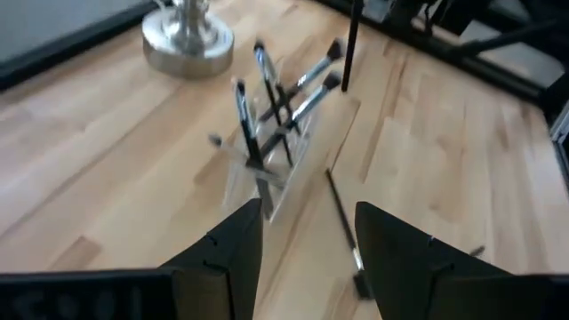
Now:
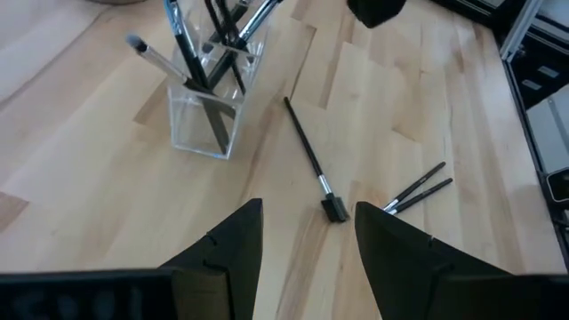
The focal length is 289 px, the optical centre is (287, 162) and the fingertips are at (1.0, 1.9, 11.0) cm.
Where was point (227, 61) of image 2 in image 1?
[278, 135]
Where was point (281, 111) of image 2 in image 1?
[322, 181]
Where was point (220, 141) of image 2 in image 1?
[266, 209]
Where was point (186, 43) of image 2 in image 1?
[248, 126]
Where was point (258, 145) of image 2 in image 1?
[299, 211]
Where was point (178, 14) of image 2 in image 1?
[244, 103]
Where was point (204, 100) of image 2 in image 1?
[257, 173]
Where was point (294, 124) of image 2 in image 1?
[333, 195]
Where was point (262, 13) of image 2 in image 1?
[315, 98]
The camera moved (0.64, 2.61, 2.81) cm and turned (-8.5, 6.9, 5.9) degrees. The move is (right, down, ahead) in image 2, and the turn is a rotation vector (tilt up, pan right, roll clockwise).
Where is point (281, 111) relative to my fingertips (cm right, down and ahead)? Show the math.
In image 1: (322, 181)
Lens distortion: small
Corrected for the turn = (322, 181) rotated by (8.5, -6.9, -5.9) degrees = (287, 136)
Shift in y = 136 - 111 = 25 px
Pixels from centre = 136 - 162 = -26 px
Depth = (focal length * move down - pixels from centre * move ahead) / shift = (289 * 2.61 - (-26) * 2.81) / 25 = (754.29 - (-73.06)) / 25 = 827.35 / 25 = 33.1 cm
Right of the camera = (x - centre x) * depth / focal length = (281 - 287) * 33.1 / 289 = -0.7 cm
Down from the camera = (y - centre y) * depth / focal length = (111 - 162) * 33.1 / 289 = -5.8 cm
Offset = (right, down, depth) - fingertips = (-0.7, -5.8, 33.1) - (1.0, 1.9, 11.0) = (-1.7, -7.7, 22.1) cm
If I closed now, would that point be between the fingertips? no
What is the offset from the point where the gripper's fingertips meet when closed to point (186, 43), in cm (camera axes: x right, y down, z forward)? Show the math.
In image 1: (248, 126)
Lens distortion: small
Corrected for the turn = (248, 126) rotated by (8.5, -6.9, -5.9) degrees = (204, 86)
Shift in y = 86 - 43 = 43 px
Pixels from centre = 86 - 162 = -76 px
Depth = (focal length * move down - pixels from centre * move ahead) / shift = (289 * 2.61 - (-76) * 2.81) / 43 = (754.29 - (-213.56)) / 43 = 967.85 / 43 = 22.5 cm
Right of the camera = (x - centre x) * depth / focal length = (186 - 287) * 22.5 / 289 = -7.9 cm
Down from the camera = (y - centre y) * depth / focal length = (43 - 162) * 22.5 / 289 = -9.3 cm
Offset = (right, down, depth) - fingertips = (-7.9, -9.3, 22.5) - (1.0, 1.9, 11.0) = (-8.9, -11.2, 11.5) cm
If I closed now, would that point be between the fingertips? no
